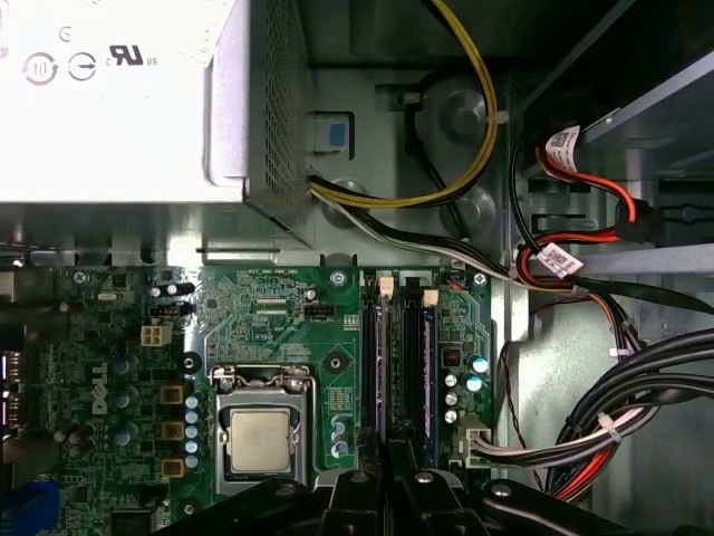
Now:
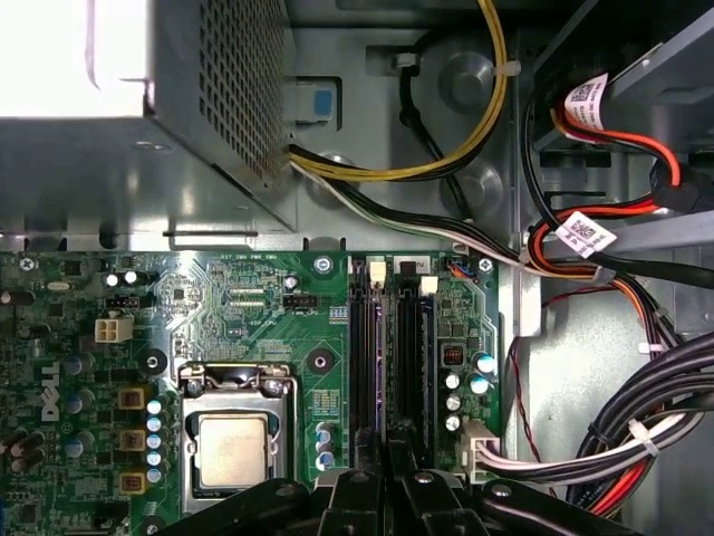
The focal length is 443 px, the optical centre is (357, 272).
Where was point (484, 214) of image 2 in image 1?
[479, 233]
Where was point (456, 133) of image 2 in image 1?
[455, 161]
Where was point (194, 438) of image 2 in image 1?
[226, 429]
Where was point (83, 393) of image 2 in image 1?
[128, 390]
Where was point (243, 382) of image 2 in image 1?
[269, 381]
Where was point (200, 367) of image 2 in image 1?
[231, 368]
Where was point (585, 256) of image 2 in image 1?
[560, 276]
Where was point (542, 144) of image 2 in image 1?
[530, 173]
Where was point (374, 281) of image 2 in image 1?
[383, 294]
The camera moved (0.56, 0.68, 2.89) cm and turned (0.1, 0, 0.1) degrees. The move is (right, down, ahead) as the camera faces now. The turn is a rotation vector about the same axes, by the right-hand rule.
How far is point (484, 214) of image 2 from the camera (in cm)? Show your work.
In image 1: (479, 233)
Lens distortion: small
Without the rotation = (479, 233) rotated by (-0.1, 0, -0.1) degrees = (479, 234)
Shift in y = 234 - 214 = 20 px
Pixels from centre = 234 - 272 = -38 px
Depth = (focal length * move down - pixels from centre * move ahead) / shift = (443 * 0.68 - (-38) * 2.89) / 20 = (301.24 - (-109.82)) / 20 = 411.06 / 20 = 20.6 cm
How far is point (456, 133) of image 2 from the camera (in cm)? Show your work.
In image 1: (455, 161)
Lens distortion: small
Without the rotation = (455, 161) rotated by (-0.1, 0, -0.1) degrees = (455, 162)
Shift in y = 162 - 133 = 29 px
Pixels from centre = 162 - 272 = -110 px
Depth = (focal length * move down - pixels from centre * move ahead) / shift = (443 * 0.68 - (-110) * 2.89) / 29 = (301.24 - (-317.9)) / 29 = 619.14 / 29 = 21.3 cm
